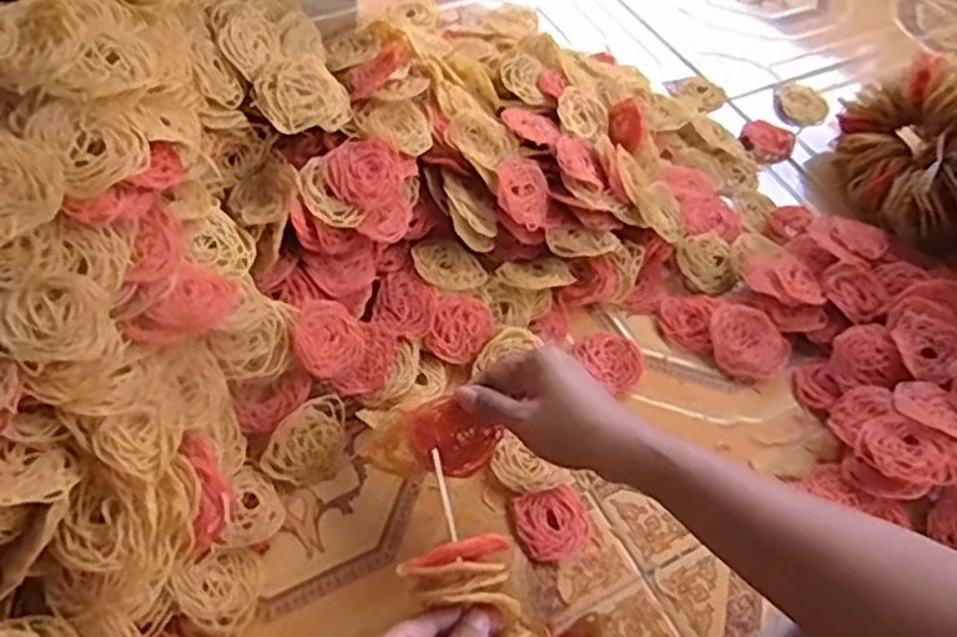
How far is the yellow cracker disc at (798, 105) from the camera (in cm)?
90.4
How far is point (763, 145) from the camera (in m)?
0.858
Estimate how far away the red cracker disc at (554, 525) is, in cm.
57.5
